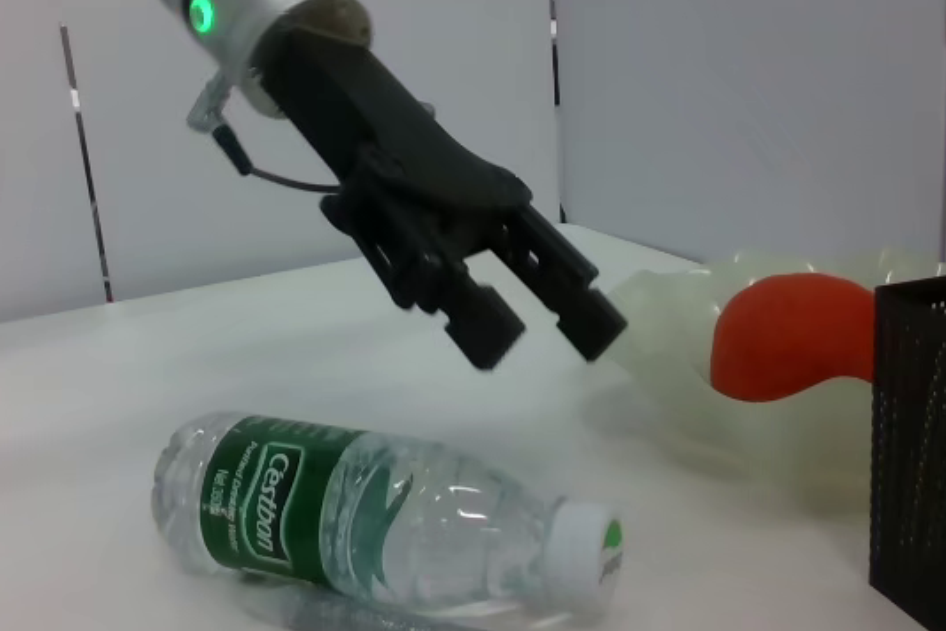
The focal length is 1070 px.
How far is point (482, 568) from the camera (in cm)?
35.9
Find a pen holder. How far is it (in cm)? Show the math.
Position in the image: (920, 458)
Edges: (919, 282), (919, 623)
Apparent size = 623 − 282 = 341 px
True size ≈ 11.1 cm
Distance = focal length × true size / apparent size = 1070 × 11.1 / 341 = 34.8 cm
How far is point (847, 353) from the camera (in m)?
0.471
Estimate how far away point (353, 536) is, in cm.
36.8
